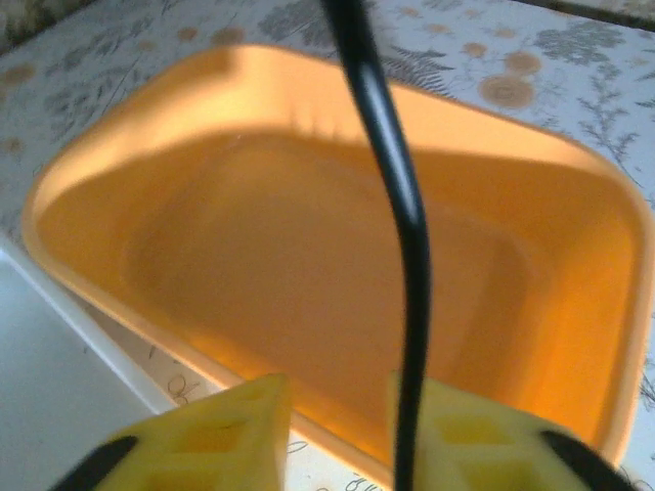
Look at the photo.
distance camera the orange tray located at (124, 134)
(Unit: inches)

7.9 inches

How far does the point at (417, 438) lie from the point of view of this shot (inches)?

2.4 inches

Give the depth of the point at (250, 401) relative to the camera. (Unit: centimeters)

7.7 centimeters

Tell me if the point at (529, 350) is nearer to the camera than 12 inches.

Yes

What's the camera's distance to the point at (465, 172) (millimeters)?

209 millimeters

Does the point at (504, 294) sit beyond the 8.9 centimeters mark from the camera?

Yes

